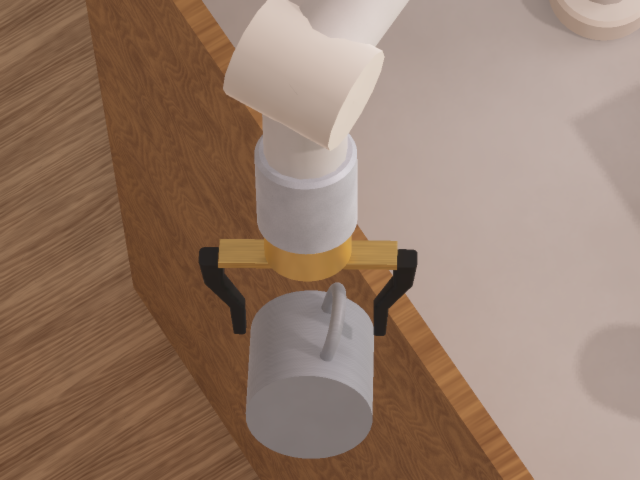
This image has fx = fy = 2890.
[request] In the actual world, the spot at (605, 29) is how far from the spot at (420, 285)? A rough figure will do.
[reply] around 1 ft
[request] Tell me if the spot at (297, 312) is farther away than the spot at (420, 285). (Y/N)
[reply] N
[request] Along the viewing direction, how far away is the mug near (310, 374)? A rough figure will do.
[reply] around 7 ft
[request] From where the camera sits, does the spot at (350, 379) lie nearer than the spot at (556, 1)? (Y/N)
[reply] Y
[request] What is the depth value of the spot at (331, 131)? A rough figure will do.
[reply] around 6 ft
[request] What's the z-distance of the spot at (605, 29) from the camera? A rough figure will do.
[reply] around 8 ft
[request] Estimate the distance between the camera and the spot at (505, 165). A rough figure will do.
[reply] around 8 ft
